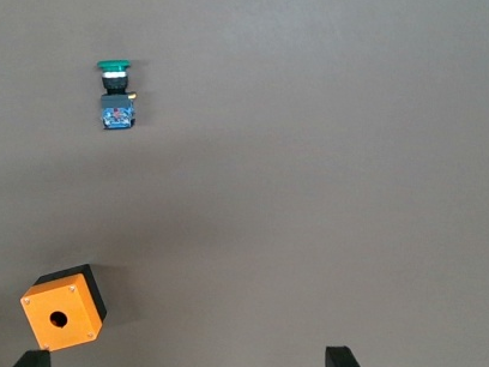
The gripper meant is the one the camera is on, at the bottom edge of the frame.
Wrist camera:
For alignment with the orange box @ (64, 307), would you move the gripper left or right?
left
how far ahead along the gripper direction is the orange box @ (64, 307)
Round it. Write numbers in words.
thirty-nine centimetres
